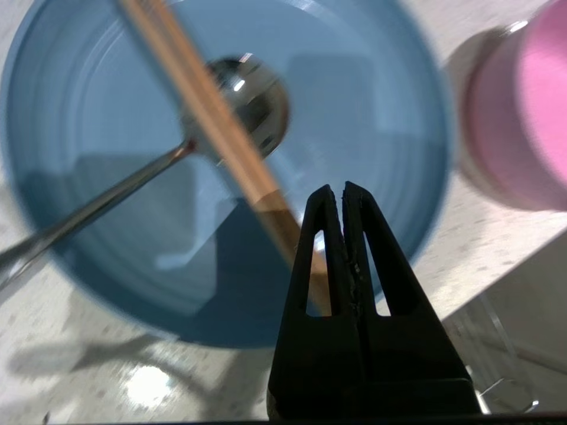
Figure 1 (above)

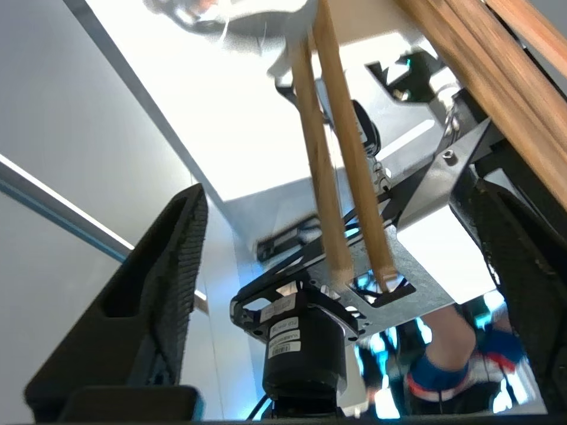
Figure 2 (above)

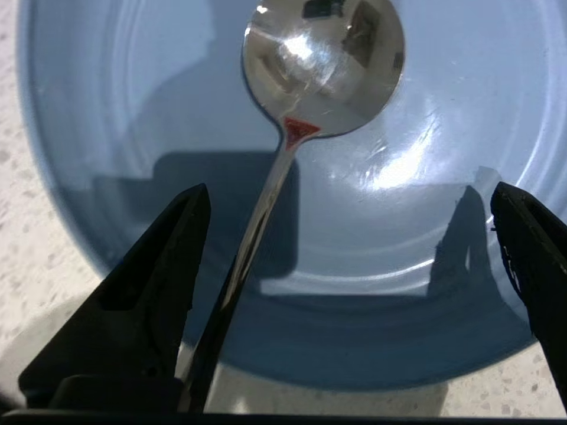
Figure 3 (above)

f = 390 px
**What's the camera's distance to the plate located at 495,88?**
5.0 inches.

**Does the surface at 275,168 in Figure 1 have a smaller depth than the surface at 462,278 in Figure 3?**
No.

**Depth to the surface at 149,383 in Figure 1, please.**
7.2 inches.

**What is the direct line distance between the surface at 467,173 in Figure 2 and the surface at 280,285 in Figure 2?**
8.3 inches.

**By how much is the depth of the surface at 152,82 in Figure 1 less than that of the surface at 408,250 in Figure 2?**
5.7 inches.

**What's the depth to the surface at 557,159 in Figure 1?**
8.6 inches.

